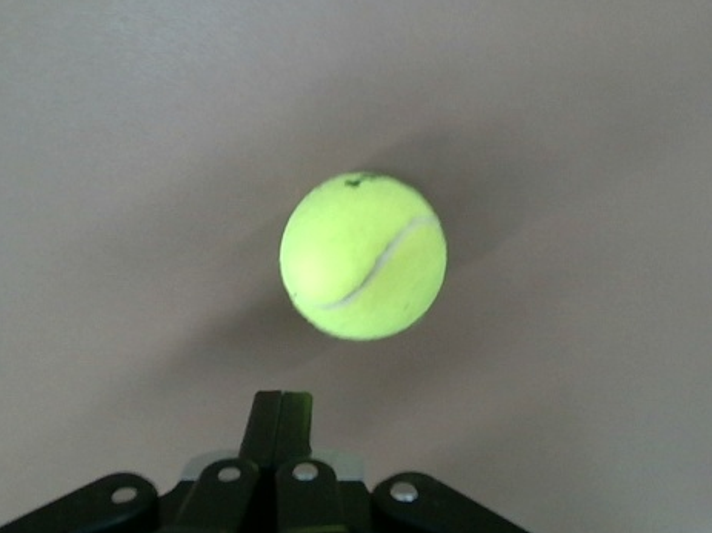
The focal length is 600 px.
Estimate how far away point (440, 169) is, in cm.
26.0
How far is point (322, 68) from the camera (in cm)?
24.8
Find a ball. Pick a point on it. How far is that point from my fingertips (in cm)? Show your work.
Where the fingertips would meet: at (281, 425), depth ≈ 16.4 cm
Ball: at (363, 257), depth ≈ 21.7 cm
Forward = object depth - fingertip depth = 21.7 - 16.4 = 5.3 cm
Right of the fingertips ≈ 2.7 cm
Down from the fingertips ≈ -4.1 cm
Straight-line distance = √(forward² + right² + down²) = √(5.3² + 2.7² + (-4.1)²) = 7.2 cm
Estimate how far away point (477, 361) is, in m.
0.281
